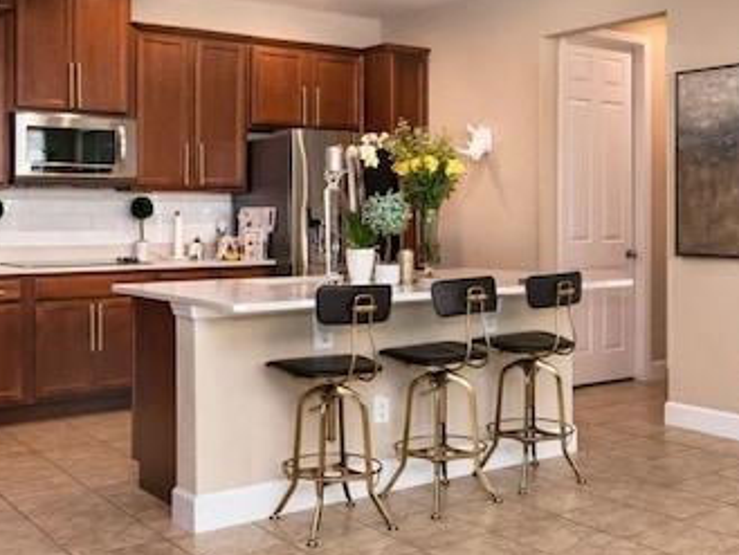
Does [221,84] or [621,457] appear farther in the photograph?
[221,84]

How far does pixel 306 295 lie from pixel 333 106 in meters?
3.50

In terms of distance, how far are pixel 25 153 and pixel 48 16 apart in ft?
2.73

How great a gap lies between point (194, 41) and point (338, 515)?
3.74m

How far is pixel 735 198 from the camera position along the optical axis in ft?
16.6

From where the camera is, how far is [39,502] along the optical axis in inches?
173

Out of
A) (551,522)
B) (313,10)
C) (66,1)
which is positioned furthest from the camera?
(313,10)

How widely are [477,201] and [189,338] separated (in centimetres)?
338

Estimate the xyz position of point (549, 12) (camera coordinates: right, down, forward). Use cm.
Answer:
(115, -170, 620)

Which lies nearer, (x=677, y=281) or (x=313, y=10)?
(x=677, y=281)

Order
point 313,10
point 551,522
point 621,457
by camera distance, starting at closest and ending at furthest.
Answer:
1. point 551,522
2. point 621,457
3. point 313,10

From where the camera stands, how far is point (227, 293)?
403 centimetres

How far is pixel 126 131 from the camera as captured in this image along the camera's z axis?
21.0ft

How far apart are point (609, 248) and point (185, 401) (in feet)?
12.4

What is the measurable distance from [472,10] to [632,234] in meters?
1.97

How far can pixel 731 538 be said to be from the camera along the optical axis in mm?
3620

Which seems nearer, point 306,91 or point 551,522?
point 551,522

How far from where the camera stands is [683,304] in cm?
544

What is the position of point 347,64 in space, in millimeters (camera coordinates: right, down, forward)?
(-160, -1576, 7290)

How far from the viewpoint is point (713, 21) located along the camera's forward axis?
16.9ft

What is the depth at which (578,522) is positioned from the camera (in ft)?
12.7

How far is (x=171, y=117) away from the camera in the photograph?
6606 mm

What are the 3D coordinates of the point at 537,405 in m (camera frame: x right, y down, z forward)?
(0.87, 0.66, 5.04)
